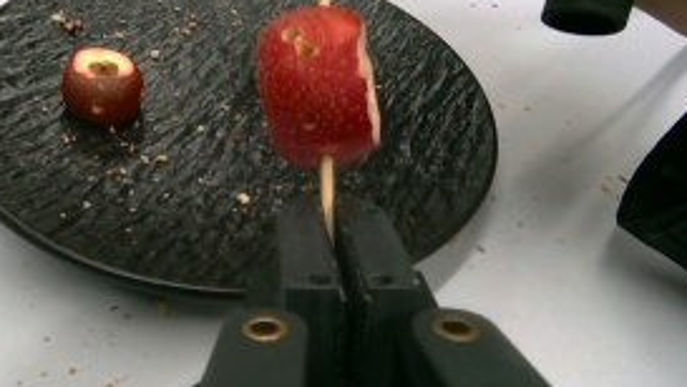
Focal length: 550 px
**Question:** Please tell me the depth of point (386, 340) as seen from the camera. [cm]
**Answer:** 7.8cm

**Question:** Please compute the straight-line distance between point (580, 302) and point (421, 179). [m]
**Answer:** 0.069m

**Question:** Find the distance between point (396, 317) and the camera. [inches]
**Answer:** 3.0in

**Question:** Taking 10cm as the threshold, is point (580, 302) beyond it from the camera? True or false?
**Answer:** true

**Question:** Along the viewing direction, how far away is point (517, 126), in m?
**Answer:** 0.271m

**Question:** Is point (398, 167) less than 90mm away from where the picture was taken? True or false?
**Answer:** false

